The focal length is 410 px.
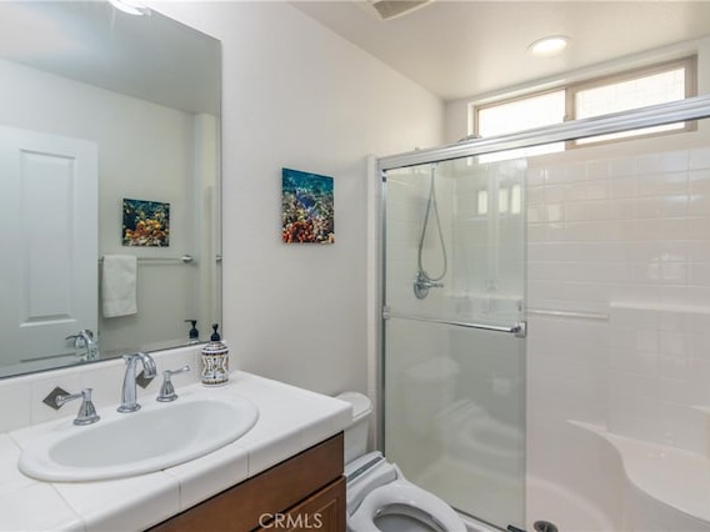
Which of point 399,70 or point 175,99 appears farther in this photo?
point 399,70

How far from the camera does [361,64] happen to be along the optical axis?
2.19 metres

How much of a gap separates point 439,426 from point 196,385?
1.38 meters

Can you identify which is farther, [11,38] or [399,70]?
[399,70]

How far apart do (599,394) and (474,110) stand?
2.03 metres

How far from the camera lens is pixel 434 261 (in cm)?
223

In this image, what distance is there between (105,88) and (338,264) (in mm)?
1180

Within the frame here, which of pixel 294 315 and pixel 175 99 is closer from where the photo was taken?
pixel 175 99

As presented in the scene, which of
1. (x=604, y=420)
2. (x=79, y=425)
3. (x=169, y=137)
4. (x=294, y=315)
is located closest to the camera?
(x=79, y=425)

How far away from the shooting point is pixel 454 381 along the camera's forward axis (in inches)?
86.0

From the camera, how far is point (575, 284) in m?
2.33

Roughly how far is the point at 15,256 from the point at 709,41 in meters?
3.06

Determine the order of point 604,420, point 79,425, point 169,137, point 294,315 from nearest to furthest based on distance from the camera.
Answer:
point 79,425 → point 169,137 → point 294,315 → point 604,420

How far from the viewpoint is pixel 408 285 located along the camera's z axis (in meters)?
2.27

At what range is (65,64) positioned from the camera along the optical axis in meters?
1.19

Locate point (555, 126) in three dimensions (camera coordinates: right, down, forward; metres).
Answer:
(0.85, -0.59, 1.71)

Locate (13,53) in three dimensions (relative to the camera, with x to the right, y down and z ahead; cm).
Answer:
(-90, -56, 110)

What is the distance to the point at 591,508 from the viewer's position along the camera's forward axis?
2.09 m

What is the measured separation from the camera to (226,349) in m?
1.43

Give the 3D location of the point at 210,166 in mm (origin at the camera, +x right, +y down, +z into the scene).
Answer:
(-526, -363, 1503)

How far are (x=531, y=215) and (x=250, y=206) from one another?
1729 millimetres

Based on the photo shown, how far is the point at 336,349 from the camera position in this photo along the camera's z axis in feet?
6.83

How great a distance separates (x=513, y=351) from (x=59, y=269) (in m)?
1.82
